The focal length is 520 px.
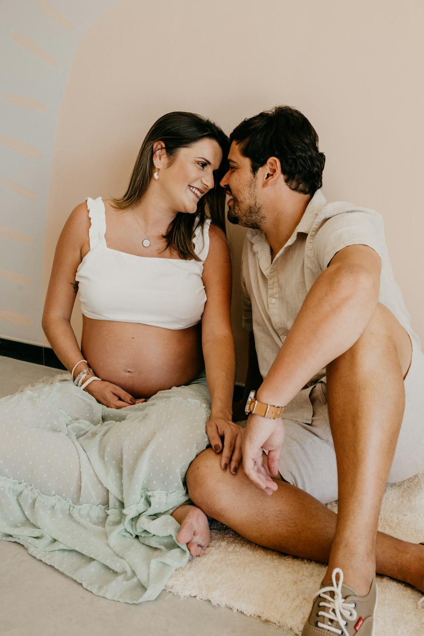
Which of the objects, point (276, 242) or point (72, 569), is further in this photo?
point (276, 242)

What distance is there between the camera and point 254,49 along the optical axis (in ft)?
5.71

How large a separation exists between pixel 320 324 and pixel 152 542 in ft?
2.10

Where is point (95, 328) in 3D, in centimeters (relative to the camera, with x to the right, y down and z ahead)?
(-39, 4, 172)

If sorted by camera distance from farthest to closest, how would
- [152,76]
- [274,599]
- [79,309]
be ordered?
[79,309], [152,76], [274,599]

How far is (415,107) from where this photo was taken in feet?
5.12

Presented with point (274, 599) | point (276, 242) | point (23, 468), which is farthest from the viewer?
point (276, 242)

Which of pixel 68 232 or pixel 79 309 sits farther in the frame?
pixel 79 309

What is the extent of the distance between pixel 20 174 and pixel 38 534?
64.6 inches

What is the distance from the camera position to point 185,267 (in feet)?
5.63

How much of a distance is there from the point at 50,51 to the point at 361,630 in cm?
226

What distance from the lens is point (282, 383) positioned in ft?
3.53

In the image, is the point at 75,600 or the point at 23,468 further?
the point at 23,468

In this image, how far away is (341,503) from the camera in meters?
1.00

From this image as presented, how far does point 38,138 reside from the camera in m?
2.24

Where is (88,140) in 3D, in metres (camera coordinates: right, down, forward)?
(-0.52, -0.74, 2.16)

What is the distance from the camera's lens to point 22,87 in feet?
7.27

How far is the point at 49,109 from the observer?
2197 mm

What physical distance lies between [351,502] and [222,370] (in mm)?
639

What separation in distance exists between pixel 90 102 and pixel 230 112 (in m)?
0.65

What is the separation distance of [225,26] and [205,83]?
0.19 m

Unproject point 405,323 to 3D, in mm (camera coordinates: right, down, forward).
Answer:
(507, 14, 1349)

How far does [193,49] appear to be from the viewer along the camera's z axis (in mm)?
1847
